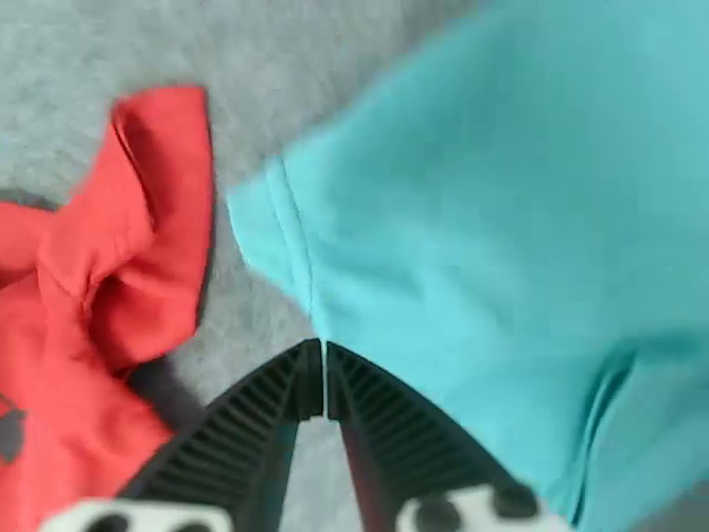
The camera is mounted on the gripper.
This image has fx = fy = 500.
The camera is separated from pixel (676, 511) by 20.8 cm.
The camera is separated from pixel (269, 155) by 23.4 cm.
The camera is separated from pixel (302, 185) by 23.2 cm.
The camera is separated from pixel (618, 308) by 20.9 cm.
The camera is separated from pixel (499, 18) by 20.9 cm.
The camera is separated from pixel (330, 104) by 22.6 cm.
